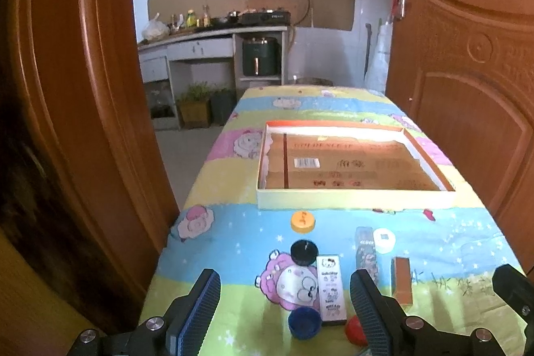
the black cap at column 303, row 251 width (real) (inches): 1.2
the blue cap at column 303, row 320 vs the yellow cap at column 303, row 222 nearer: blue cap
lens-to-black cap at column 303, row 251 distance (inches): 10.6
